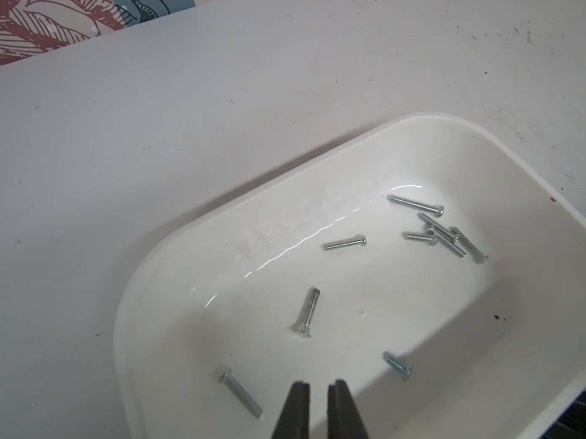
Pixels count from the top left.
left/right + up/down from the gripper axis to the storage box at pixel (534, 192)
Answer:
0.136 m to the right / 0.026 m up
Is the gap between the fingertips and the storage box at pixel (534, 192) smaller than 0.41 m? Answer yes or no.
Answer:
Yes
